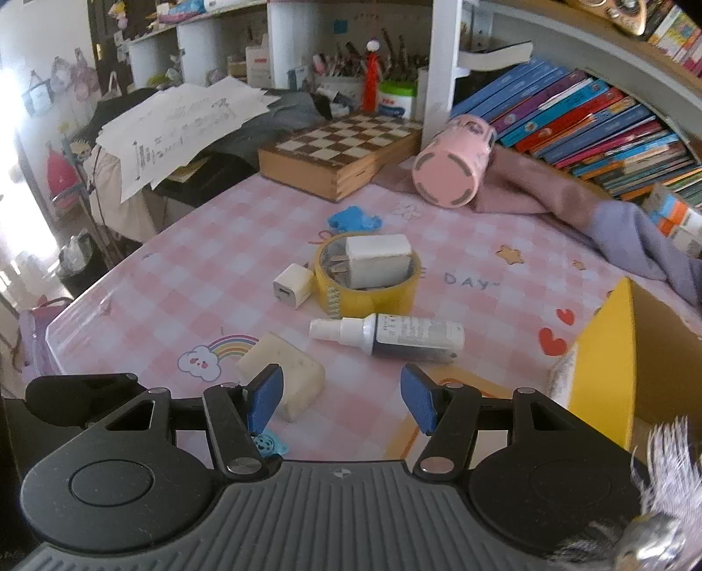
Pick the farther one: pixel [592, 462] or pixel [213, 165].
Farther: pixel [213, 165]
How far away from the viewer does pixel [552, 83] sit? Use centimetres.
About 37.7 cm from the camera.
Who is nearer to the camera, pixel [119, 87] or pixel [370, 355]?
Pixel [370, 355] sits closer.
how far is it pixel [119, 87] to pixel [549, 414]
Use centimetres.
Around 234.1 cm.
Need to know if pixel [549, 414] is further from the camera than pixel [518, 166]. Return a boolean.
false
